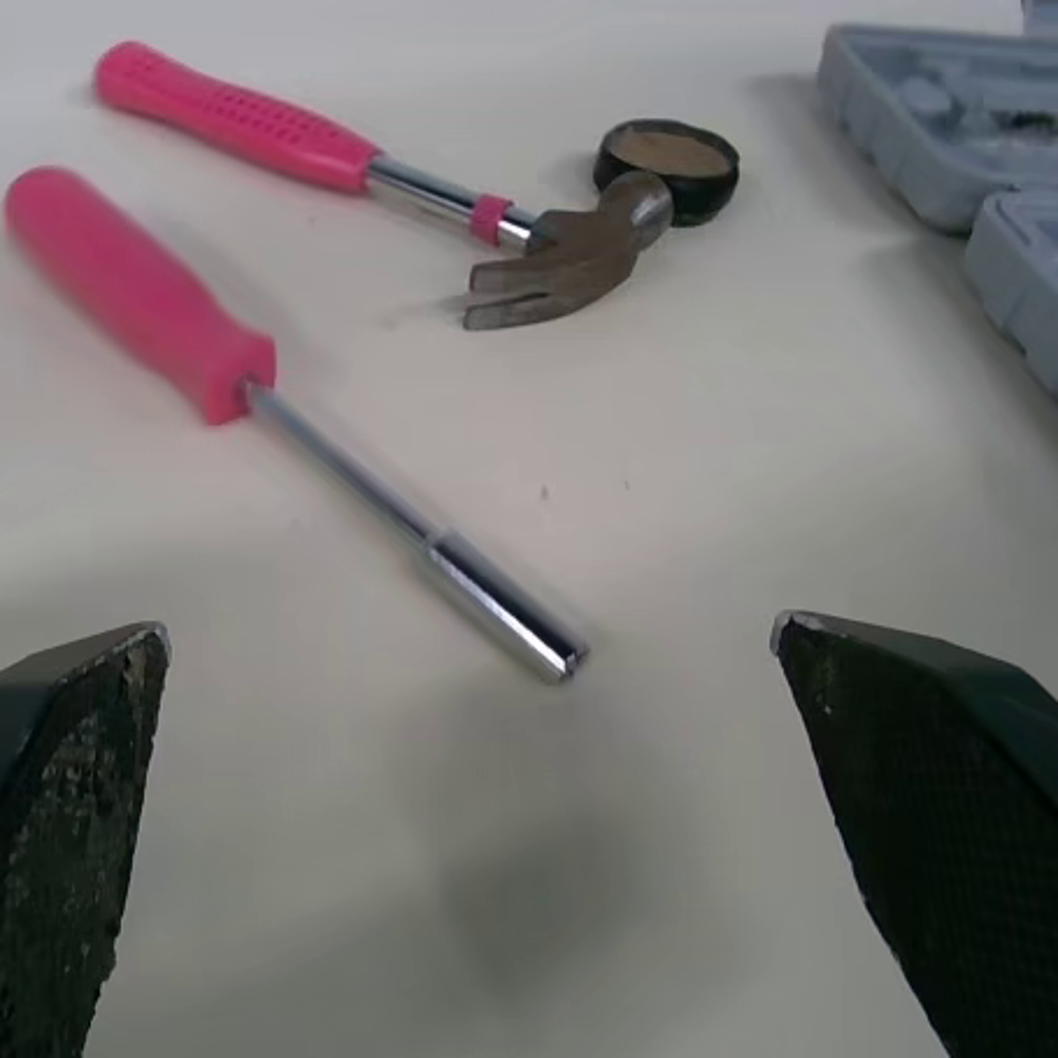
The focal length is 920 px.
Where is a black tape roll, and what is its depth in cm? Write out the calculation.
Pixel: (668, 159)
Edges: (605, 136), (728, 197)
Span in the image = √((728 - 605)² + (197 - 136)²) = 137 px
Real span ≈ 3.8 cm
Depth = focal length × real span / span in the image = 920 × 3.8 / 137 = 25.5 cm
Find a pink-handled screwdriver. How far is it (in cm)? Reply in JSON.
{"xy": [145, 294], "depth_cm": 17.5}
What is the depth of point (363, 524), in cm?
15.8
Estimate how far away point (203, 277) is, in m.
0.196
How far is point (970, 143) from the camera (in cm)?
27.2
